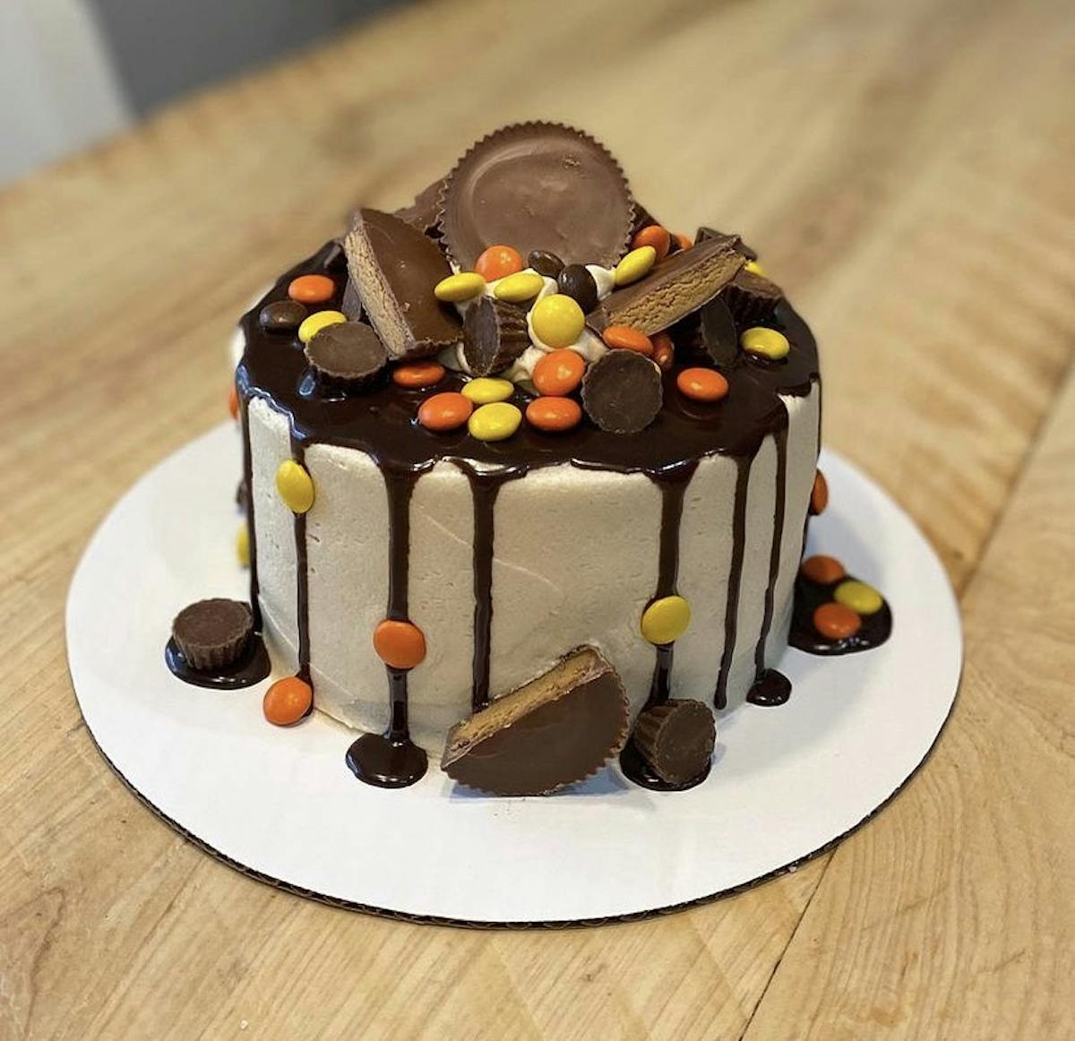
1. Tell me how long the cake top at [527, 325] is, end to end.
6 in end to end.
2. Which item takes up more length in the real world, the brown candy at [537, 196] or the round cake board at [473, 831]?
The bigger one is the round cake board.
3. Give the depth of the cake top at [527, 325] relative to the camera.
Depth: 20 in.
